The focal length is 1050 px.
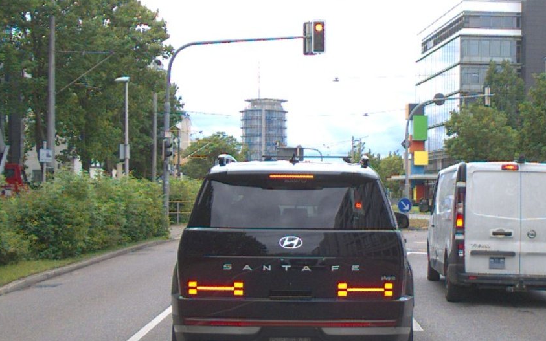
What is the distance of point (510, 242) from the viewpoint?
14.1m

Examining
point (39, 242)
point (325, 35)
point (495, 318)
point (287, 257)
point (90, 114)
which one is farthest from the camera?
point (90, 114)

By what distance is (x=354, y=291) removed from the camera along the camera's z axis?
7307 mm

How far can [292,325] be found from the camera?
731cm

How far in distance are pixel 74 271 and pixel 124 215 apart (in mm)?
5731

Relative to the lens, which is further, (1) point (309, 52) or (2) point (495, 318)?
(1) point (309, 52)

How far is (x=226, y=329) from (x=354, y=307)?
91 cm

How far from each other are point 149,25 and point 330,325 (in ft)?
181

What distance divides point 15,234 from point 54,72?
25.8 meters

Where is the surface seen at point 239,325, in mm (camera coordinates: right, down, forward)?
(-230, 1041, 7372)

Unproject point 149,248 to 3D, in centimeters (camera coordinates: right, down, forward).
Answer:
(-331, 199, 2828)

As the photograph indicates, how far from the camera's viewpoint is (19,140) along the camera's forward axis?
58462 millimetres

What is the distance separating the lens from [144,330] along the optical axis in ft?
37.9

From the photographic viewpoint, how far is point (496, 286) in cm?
1405

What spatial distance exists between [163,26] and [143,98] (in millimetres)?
5639

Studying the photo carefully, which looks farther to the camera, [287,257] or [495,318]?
[495,318]

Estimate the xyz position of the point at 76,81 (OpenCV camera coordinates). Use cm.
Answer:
(-881, -382, 4777)

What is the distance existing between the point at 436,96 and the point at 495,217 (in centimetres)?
3849

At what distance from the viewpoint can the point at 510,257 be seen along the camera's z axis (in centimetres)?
1407

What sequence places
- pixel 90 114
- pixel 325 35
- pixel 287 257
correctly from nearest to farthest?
pixel 287 257 < pixel 325 35 < pixel 90 114

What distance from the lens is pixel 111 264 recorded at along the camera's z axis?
75.6 ft

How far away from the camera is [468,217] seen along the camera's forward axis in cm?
1421

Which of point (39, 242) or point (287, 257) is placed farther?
point (39, 242)
